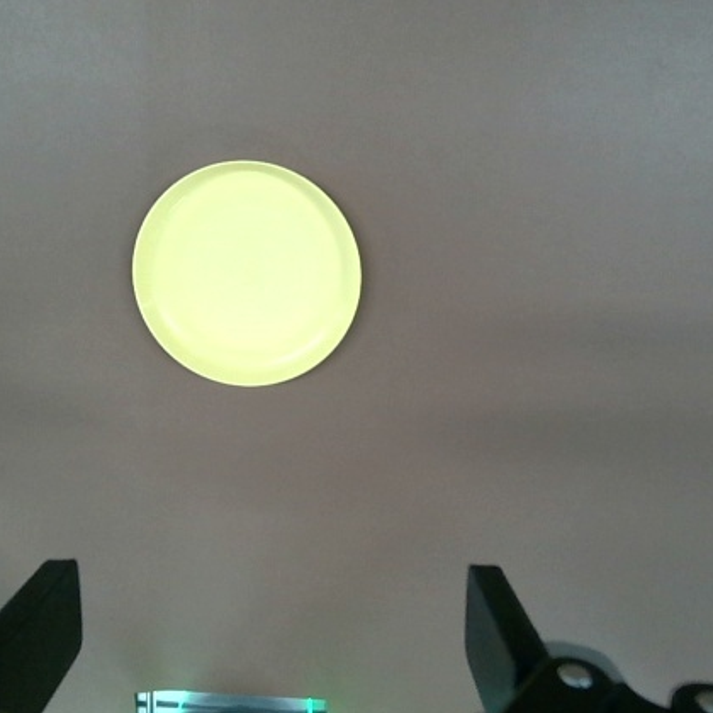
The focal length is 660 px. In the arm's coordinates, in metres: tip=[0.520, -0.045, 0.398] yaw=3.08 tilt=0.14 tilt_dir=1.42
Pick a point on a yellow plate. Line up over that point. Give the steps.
Yellow plate: pixel (248, 272)
Going straight down, the gripper lands at: (311, 294)
Gap right in the picture ≈ -0.051 m
Gap up in the picture ≈ 0.019 m
Picture right, in the arm's axes = (cos(yaw), sin(yaw)) = (cos(3.08), sin(3.08)) = (-0.998, 0.062)
Picture up, in the arm's axes = (-sin(yaw), cos(yaw)) = (-0.062, -0.998)
Move = gap right × picture right + gap up × picture up = -0.051 × (-0.998, 0.062) + 0.019 × (-0.062, -0.998) = (0.050, -0.022) m
New position = tip + move = (0.520, -0.045) + (0.050, -0.022) = (0.570, -0.067) m
Length of the move = √(0.050² + (-0.022)²) = 0.055 m
Lined up before the move (within 0.02 m)? 0.055 ≥ 0.02, so no
